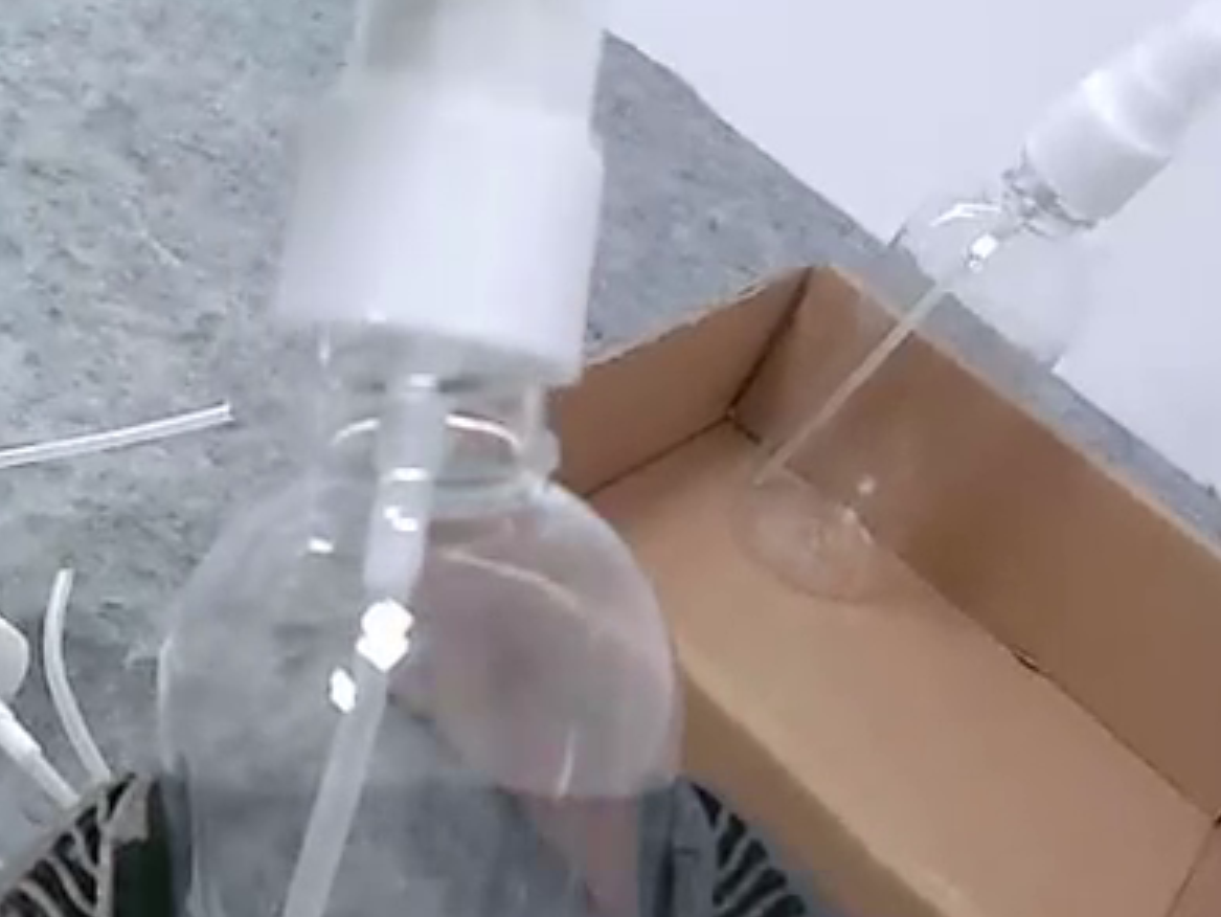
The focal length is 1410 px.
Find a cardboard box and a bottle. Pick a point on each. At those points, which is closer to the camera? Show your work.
Cardboard box: pixel (1075, 761), depth ≈ 31.9 cm
Bottle: pixel (1005, 249), depth ≈ 28.0 cm
Comparison: 28.0 < 31.9
Answer: bottle
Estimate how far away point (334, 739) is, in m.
0.116
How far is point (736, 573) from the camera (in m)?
0.324
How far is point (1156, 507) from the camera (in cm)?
31.2
